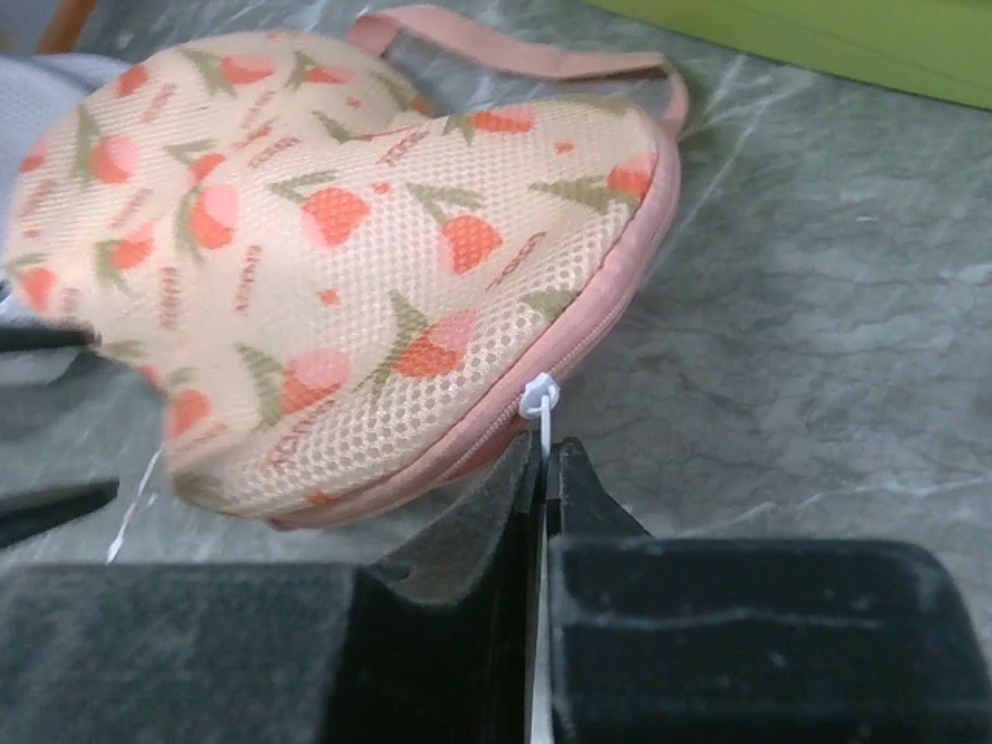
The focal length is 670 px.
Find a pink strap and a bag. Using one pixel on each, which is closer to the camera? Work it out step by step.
Pink strap: pixel (533, 61), depth ≈ 29.5 cm
Bag: pixel (338, 256), depth ≈ 19.5 cm
Comparison: 19.5 < 29.5
Closer: bag
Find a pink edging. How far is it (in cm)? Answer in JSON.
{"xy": [606, 293], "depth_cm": 16.0}
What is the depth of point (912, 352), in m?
0.212
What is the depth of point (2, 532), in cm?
12.7
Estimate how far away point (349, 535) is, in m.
0.251
